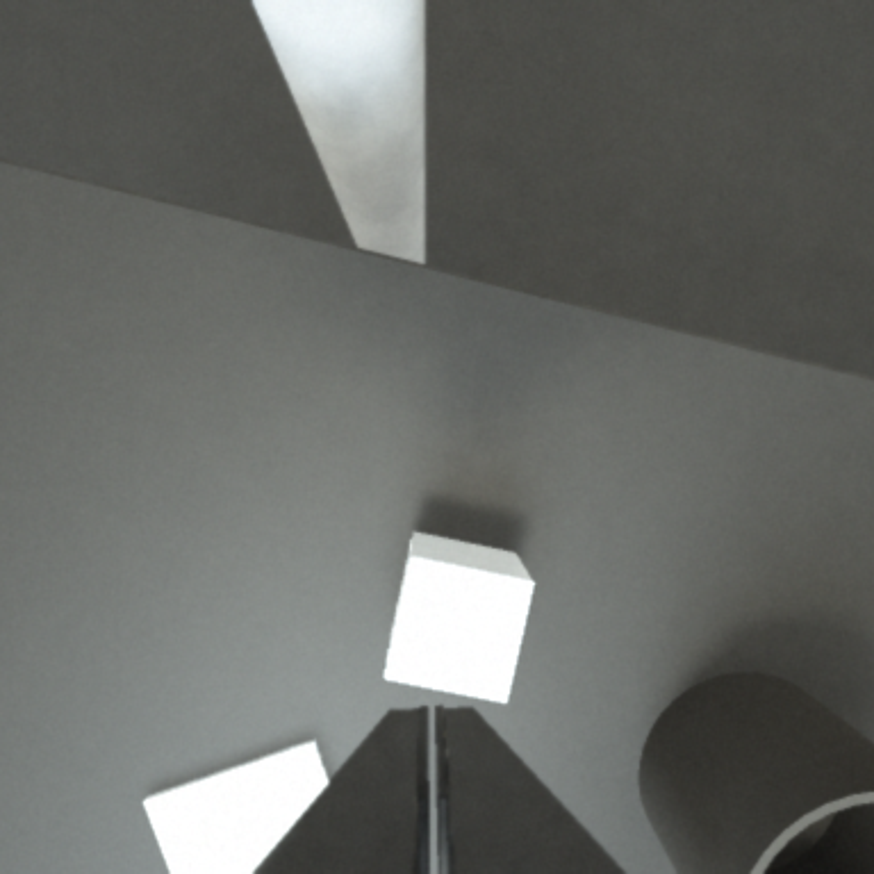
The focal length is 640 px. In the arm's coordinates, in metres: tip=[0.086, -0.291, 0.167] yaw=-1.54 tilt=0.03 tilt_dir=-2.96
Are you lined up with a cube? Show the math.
Cube: pixel (458, 617)
Spot straight below the gripper: (428, 582)
Offset right in the image ≈ 0.010 m
Offset up in the image ≈ -0.012 m
Image right, in the arm's axes = (cos(yaw), sin(yaw)) = (cos(-1.54), sin(-1.54)) = (0.031, -1.000)
Image up, in the arm's axes = (-sin(yaw), cos(yaw)) = (1.000, 0.031)
Move = offset right × image right + offset up × image up = 0.010 × (0.031, -1.000) + (-0.012) × (1.000, 0.031) = (-0.012, -0.010) m
Target = tip + move = (0.086, -0.291) + (-0.012, -0.010) = (0.074, -0.301) m
Distance to move = √((-0.012)² + (-0.010)²) = 0.016 m
Lined up (within 0.02 m)? 0.016 < 0.02, so yes
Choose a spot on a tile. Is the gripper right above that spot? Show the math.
Tile: pixel (235, 811)
Spot straight below the gripper: (428, 582)
Offset right in the image ≈ -0.077 m
Offset up in the image ≈ -0.101 m
Image right, in the arm's axes = (cos(yaw), sin(yaw)) = (cos(-1.54), sin(-1.54)) = (0.031, -1.000)
Image up, in the arm's axes = (-sin(yaw), cos(yaw)) = (1.000, 0.031)
Move = offset right × image right + offset up × image up = -0.077 × (0.031, -1.000) + (-0.101) × (1.000, 0.031) = (-0.103, 0.074) m
Target = tip + move = (0.086, -0.291) + (-0.103, 0.074) = (-0.017, -0.217) m
Distance to move = √((-0.103)² + 0.074²) = 0.127 m
Lined up (within 0.02 m)? 0.127 ≥ 0.02, so no
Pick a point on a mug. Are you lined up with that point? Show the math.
Mug: pixel (786, 774)
Spot straight below the gripper: (428, 582)
Offset right in the image ≈ 0.108 m
Offset up in the image ≈ -0.055 m
Image right, in the arm's axes = (cos(yaw), sin(yaw)) = (cos(-1.54), sin(-1.54)) = (0.031, -1.000)
Image up, in the arm's axes = (-sin(yaw), cos(yaw)) = (1.000, 0.031)
Move = offset right × image right + offset up × image up = 0.108 × (0.031, -1.000) + (-0.055) × (1.000, 0.031) = (-0.052, -0.110) m
Target = tip + move = (0.086, -0.291) + (-0.052, -0.110) = (0.034, -0.401) m
Distance to move = √((-0.052)² + (-0.110)²) = 0.122 m
Lined up (within 0.02 m)? 0.122 ≥ 0.02, so no
